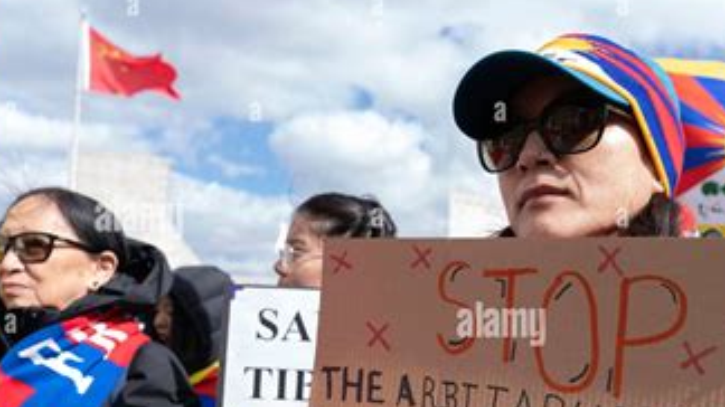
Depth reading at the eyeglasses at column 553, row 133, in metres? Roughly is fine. 1.6 metres.
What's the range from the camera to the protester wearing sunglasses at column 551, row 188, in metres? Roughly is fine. 1.6 metres.
